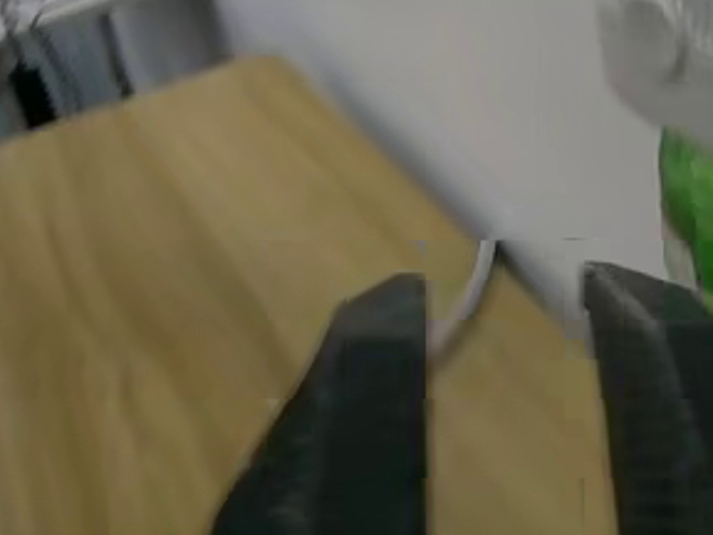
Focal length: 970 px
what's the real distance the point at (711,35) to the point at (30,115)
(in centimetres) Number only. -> 81.4
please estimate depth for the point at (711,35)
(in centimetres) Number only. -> 12.8
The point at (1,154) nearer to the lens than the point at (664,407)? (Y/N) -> N
